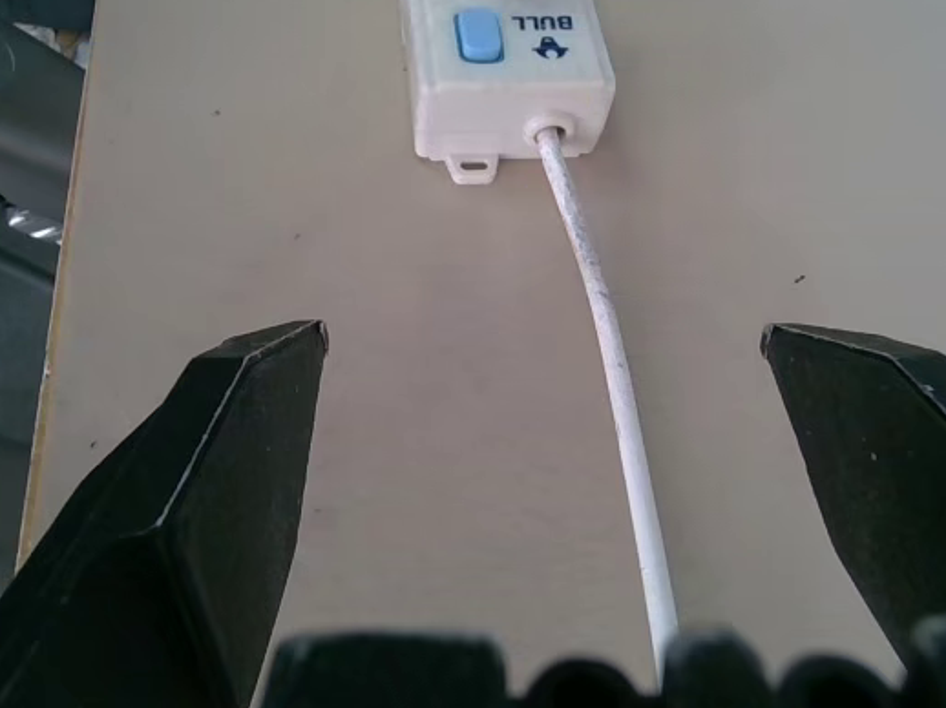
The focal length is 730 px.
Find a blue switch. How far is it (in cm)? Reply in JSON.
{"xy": [479, 35], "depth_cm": 20.3}
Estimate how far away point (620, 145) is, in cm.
25.0
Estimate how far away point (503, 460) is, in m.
0.191
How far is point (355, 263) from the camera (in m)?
0.218
